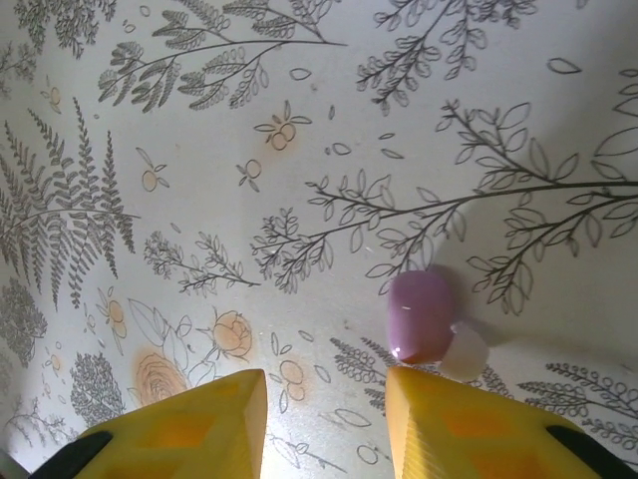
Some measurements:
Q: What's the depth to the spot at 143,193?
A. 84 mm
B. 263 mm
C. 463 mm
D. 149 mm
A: D.
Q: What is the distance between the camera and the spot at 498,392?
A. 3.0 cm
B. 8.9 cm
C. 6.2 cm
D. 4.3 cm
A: B.
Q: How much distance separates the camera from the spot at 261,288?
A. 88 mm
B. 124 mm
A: B.
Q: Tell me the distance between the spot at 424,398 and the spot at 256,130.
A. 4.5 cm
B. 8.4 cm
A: B.
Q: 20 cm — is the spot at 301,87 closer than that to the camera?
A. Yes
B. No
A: A.
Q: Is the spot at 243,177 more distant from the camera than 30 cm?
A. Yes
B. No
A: B.
